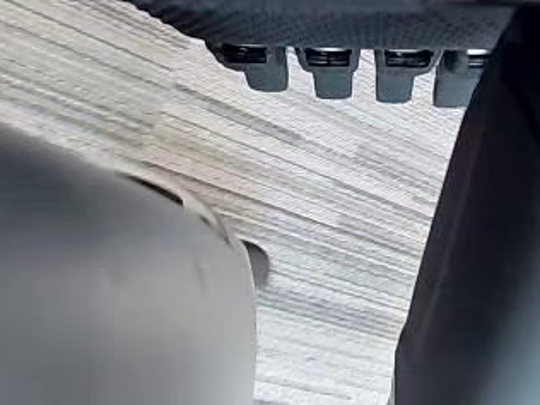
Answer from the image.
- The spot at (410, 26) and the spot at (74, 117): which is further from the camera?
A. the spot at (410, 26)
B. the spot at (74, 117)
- B
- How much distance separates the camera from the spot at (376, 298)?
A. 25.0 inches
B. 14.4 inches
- A
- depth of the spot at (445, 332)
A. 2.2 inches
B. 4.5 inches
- A
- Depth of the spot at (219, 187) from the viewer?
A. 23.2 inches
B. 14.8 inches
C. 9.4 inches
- A
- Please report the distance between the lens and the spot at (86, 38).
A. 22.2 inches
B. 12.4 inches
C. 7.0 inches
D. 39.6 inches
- A
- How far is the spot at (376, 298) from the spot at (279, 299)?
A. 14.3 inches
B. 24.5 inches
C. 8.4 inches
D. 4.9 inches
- D
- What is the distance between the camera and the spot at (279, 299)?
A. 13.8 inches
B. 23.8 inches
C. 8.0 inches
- B
